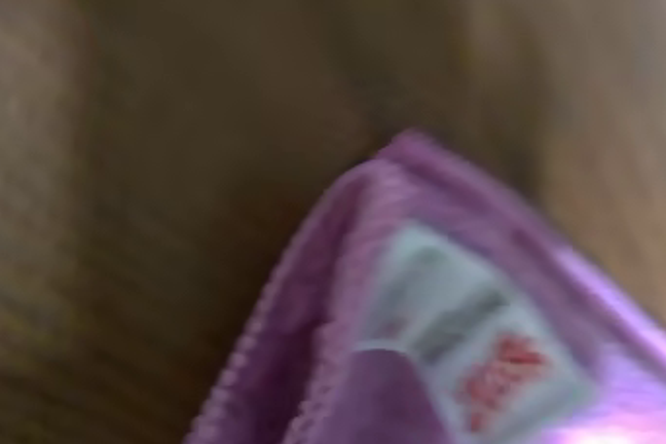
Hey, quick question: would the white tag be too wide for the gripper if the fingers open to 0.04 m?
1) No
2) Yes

1) No

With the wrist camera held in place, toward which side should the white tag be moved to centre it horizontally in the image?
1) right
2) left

2) left

